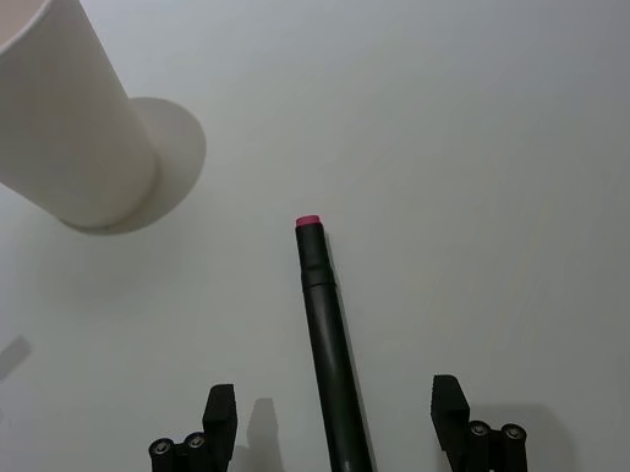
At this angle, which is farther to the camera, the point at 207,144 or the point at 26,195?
the point at 207,144

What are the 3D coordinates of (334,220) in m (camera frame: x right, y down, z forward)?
(0.010, -0.008, 0.253)

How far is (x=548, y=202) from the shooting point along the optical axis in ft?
0.804

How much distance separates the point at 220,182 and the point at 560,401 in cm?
19.8

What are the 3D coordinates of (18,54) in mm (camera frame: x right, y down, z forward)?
(-95, -58, 156)

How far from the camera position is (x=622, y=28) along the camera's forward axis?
287mm

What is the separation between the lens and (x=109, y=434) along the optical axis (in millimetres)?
214

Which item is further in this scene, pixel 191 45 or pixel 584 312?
pixel 191 45

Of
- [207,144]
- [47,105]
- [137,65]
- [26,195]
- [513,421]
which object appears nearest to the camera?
[47,105]

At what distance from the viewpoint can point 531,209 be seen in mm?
244

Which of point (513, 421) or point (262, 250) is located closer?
point (513, 421)

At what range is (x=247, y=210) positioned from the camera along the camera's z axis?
0.850 ft

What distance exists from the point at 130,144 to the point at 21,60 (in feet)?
0.242

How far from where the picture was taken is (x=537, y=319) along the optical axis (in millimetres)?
219

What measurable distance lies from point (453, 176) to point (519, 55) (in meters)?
0.095

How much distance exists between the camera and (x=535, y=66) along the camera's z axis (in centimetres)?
28.3

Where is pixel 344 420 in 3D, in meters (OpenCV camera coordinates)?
(0.012, 0.073, 0.189)

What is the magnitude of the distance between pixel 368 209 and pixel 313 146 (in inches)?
1.98

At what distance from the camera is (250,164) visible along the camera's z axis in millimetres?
272

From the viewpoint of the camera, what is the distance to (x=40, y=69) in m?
0.166

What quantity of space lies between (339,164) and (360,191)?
20mm

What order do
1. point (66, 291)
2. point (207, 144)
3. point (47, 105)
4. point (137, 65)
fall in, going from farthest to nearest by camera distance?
point (137, 65) → point (207, 144) → point (66, 291) → point (47, 105)

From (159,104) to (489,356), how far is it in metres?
0.234
